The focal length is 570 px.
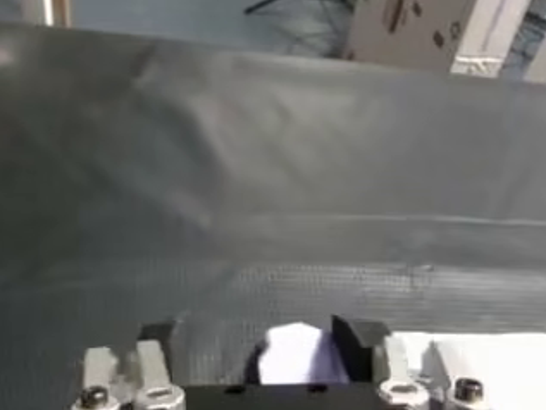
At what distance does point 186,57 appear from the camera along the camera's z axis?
0.377m

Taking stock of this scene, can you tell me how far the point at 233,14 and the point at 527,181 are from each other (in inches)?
79.19

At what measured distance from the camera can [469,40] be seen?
116.6 cm

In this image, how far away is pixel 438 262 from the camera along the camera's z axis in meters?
0.283

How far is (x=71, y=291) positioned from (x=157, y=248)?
4.3 centimetres

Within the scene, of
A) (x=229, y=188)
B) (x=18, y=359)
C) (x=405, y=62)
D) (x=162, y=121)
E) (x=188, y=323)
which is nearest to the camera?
(x=18, y=359)

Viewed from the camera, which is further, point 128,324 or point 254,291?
point 254,291

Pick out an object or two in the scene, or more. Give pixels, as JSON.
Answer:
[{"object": "shirt", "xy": [291, 355]}]

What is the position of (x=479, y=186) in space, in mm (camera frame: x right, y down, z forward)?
(118, -10, 331)

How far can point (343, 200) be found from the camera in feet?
0.996

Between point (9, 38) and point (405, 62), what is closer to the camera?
point (9, 38)

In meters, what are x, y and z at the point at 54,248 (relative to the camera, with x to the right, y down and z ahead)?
(-0.098, 0.020, 0.247)

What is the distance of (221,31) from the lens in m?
2.074

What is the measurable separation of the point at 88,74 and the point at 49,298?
168 mm

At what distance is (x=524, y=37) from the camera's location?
2.447 meters

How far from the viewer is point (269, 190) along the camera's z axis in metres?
0.299

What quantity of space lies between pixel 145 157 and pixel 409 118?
174 millimetres

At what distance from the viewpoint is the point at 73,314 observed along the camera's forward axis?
226 mm
